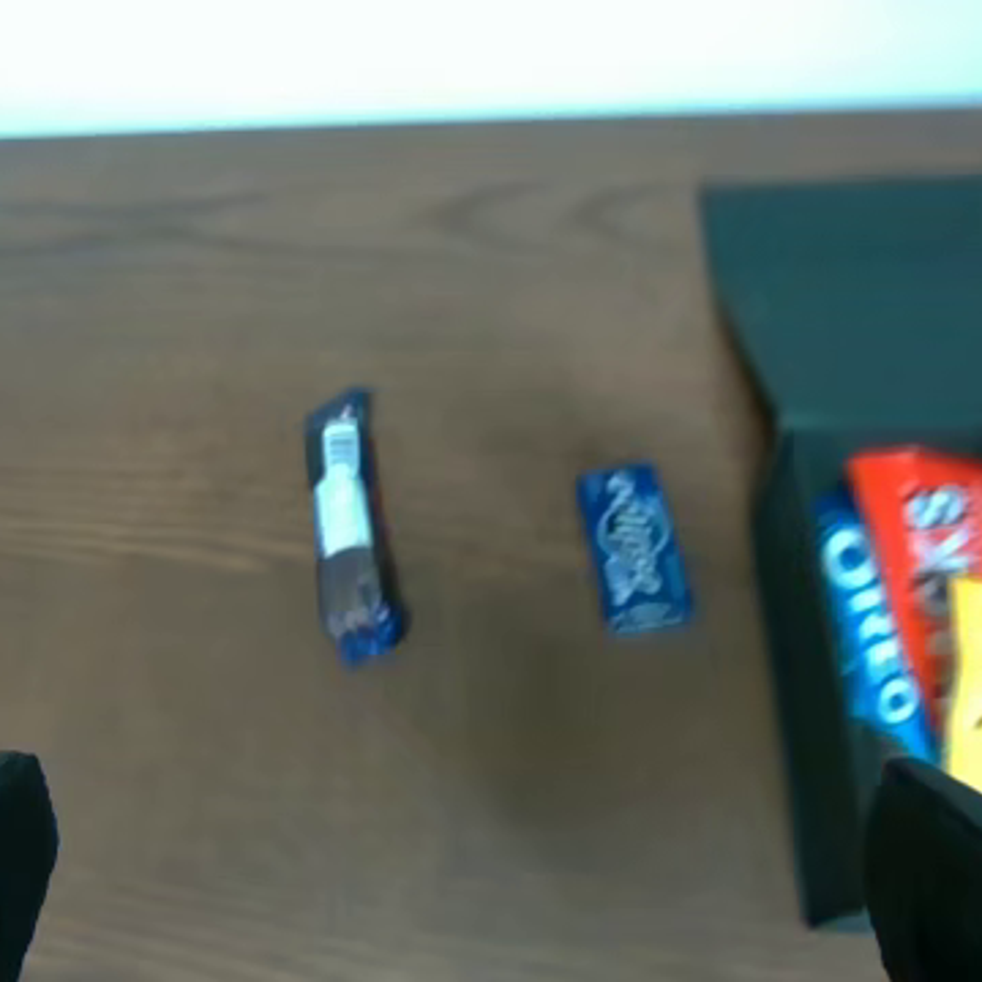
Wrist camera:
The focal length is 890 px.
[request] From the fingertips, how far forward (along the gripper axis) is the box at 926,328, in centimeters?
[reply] about 35.4 cm
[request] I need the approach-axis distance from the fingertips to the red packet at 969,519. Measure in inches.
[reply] about 9.3 in
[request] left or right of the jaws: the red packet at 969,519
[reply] right
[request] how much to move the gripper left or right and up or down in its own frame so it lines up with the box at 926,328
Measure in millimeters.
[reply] 233 mm to the right, then 46 mm down
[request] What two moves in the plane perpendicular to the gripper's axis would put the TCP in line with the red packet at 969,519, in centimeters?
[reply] 20.5 cm to the right, then 9.0 cm down
